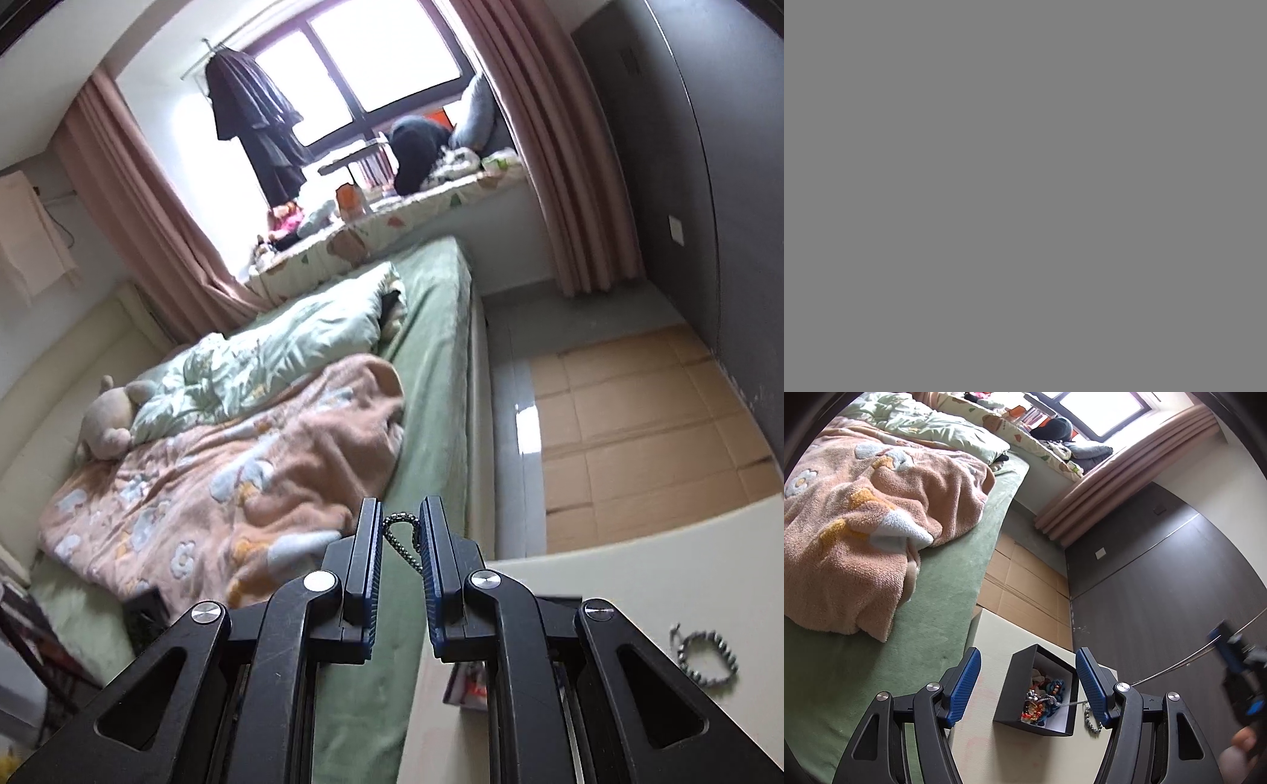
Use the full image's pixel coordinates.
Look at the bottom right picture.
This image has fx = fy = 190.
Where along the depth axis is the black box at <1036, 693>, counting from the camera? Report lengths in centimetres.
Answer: Looks like 24.9 cm.
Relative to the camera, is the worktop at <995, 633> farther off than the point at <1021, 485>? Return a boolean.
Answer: false
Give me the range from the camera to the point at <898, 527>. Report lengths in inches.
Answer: About 6.4 in from the camera.
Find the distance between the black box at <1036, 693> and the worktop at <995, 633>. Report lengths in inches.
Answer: Roughly 4.5 in.
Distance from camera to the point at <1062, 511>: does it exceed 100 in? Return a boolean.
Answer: false
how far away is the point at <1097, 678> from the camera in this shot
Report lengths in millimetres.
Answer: Approximately 84 mm.
